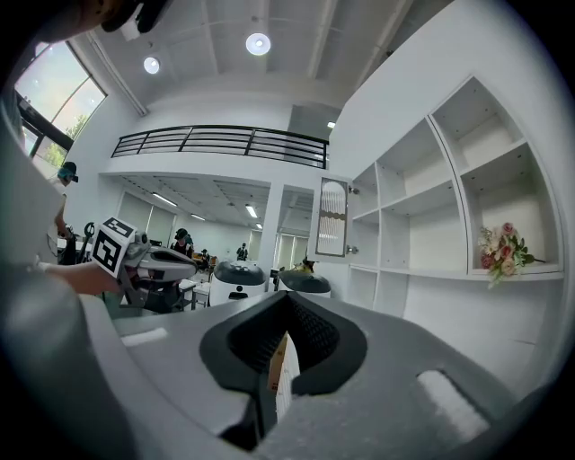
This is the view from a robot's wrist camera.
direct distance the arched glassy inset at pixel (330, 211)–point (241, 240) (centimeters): 518
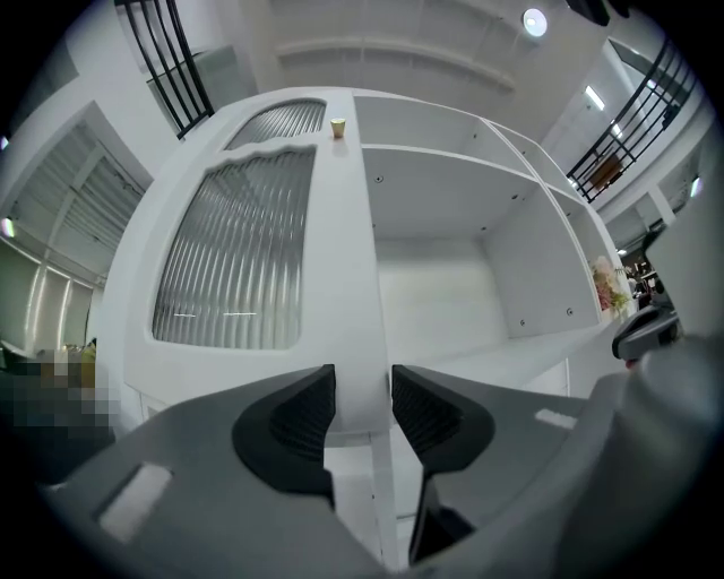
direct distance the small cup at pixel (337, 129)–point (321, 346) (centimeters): 26
